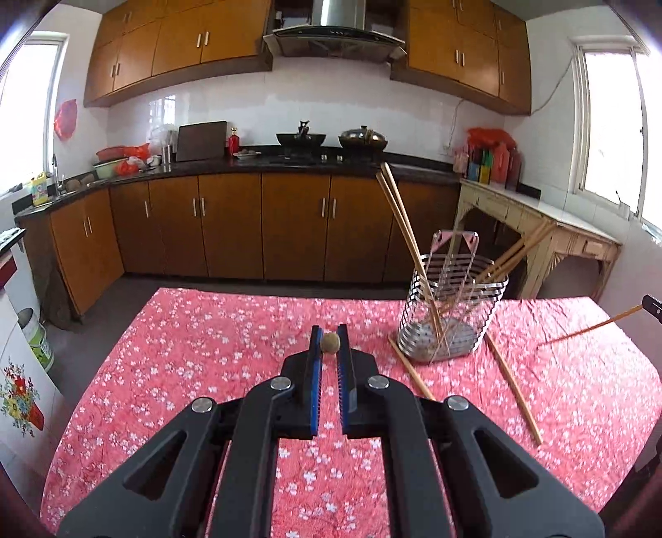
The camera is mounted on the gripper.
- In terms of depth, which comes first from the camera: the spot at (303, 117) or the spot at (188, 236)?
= spot at (188, 236)
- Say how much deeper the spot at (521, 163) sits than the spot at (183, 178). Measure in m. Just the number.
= 0.29
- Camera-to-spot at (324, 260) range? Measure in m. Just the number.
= 1.52
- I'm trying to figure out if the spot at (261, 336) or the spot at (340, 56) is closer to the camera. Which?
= spot at (261, 336)
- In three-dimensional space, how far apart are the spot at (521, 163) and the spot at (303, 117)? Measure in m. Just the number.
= 1.76
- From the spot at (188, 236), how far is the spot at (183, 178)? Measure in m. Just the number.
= 0.36
